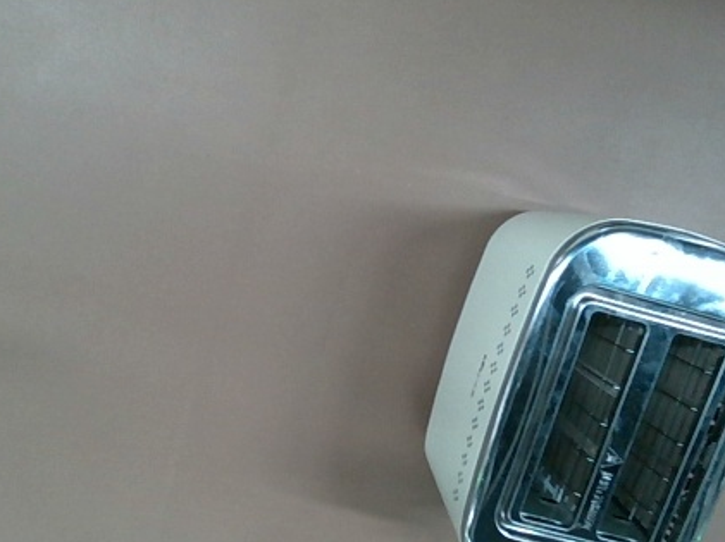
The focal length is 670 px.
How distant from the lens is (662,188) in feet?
1.892

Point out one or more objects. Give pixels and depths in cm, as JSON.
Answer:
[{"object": "toaster", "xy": [605, 408], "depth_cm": 42.6}]

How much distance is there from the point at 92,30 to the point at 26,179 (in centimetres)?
13.2

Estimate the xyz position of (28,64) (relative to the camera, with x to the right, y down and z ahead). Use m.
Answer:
(-0.268, -0.166, 0.528)

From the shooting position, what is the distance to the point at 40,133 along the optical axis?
1.752 feet

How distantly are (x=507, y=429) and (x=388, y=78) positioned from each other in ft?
0.976

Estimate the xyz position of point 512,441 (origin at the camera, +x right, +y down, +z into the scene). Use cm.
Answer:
(9.1, 10.4, 40.5)

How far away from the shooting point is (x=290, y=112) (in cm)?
54.7

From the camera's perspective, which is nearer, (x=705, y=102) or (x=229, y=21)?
(x=229, y=21)

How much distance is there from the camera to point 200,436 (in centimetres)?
57.1

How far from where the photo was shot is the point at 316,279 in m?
0.564

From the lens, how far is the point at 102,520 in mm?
574

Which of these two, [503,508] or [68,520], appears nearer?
[503,508]

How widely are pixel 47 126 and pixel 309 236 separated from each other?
231 millimetres

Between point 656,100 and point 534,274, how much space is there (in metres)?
0.246

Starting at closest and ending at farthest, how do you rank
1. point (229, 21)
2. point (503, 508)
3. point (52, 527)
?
point (503, 508) < point (229, 21) < point (52, 527)

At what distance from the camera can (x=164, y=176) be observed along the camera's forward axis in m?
0.545

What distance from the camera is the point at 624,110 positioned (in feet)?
1.861
